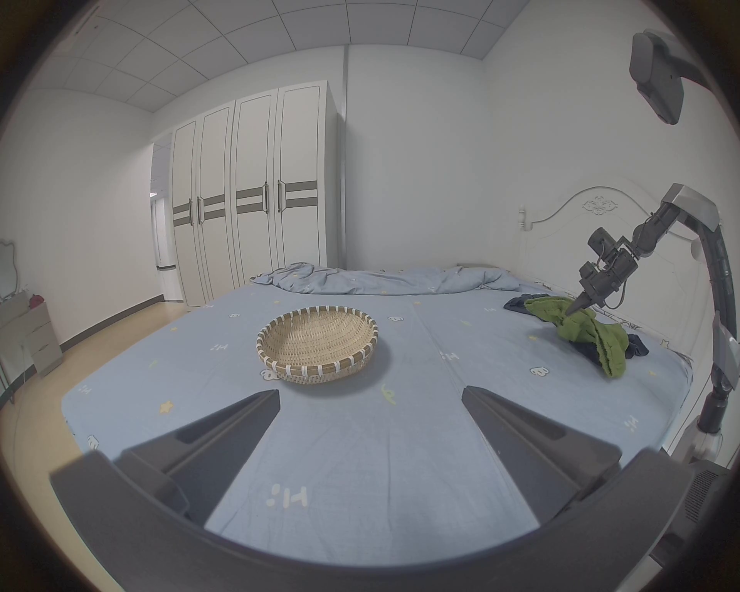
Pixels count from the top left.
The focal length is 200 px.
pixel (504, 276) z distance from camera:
105.9 cm
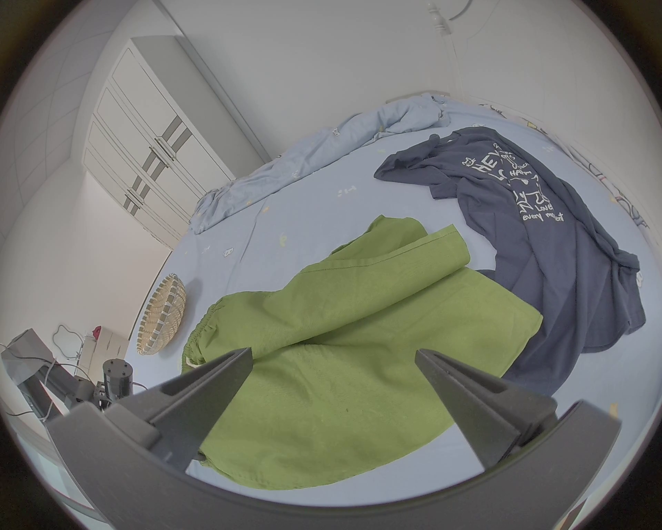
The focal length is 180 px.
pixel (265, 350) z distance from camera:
21.5 cm
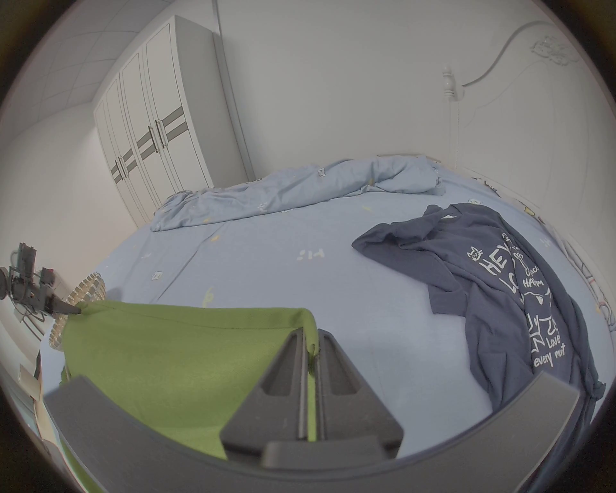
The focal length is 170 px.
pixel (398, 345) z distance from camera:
15.2 cm
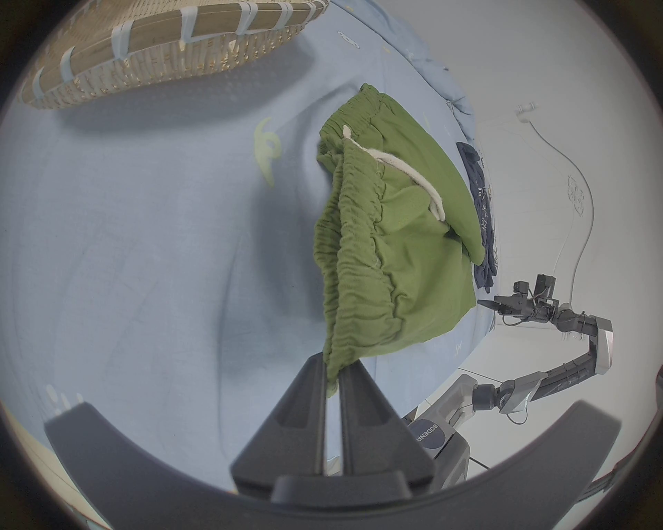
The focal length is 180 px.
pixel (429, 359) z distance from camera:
25.8 cm
